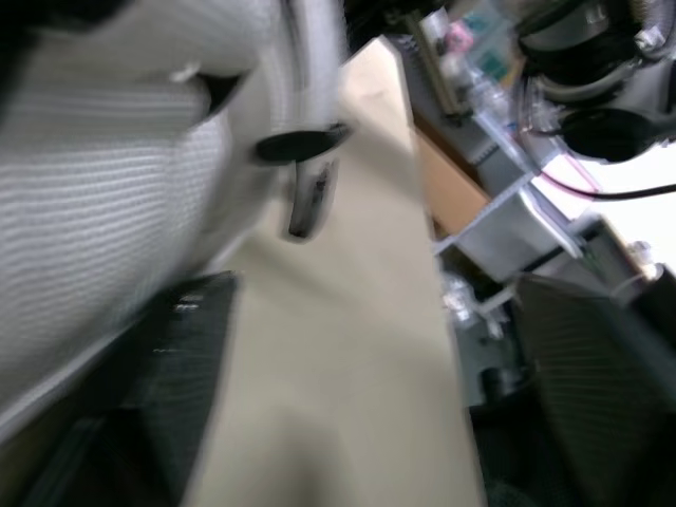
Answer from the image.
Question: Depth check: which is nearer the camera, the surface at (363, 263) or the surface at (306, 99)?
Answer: surface at (306, 99)

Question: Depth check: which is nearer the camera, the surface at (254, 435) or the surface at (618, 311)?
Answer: surface at (618, 311)

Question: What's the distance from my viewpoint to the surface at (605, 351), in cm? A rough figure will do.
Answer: 7

